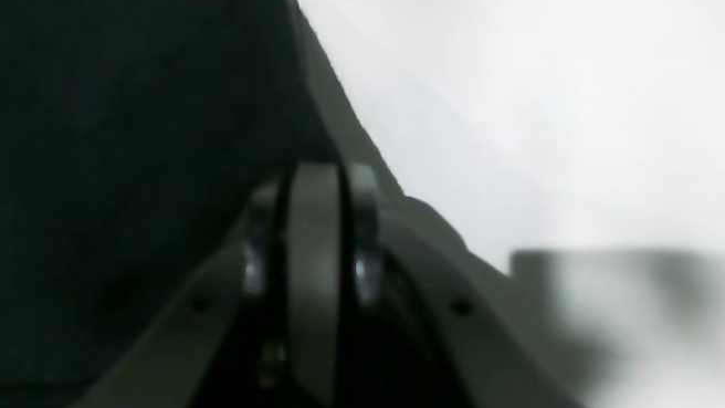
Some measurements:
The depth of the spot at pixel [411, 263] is 9.5 cm.
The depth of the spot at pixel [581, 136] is 13.5 cm.
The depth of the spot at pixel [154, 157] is 15.0 cm.
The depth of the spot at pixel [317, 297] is 9.3 cm.
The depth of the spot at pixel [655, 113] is 13.2 cm.
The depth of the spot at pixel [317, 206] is 10.3 cm.
